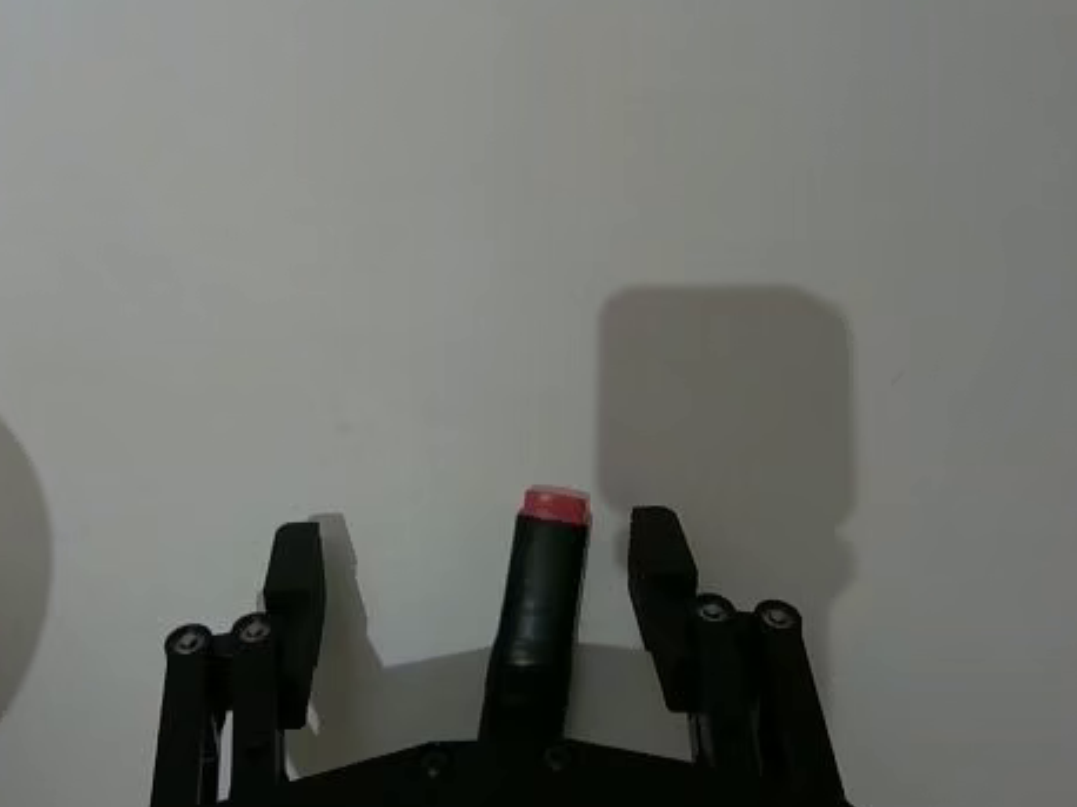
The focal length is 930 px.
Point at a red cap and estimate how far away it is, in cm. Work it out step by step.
Location: (549, 502)
Edge pixels: (525, 500), (588, 509)
Apparent span = sqrt((588 - 525)**2 + (509 - 500)**2) = 64 px
Real span ~ 1.2 cm
Depth = focal length * real span / apparent span = 930 * 1.2 / 64 = 17.4 cm
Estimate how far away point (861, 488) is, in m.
0.185
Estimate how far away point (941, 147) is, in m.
0.200
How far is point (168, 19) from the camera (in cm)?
21.8
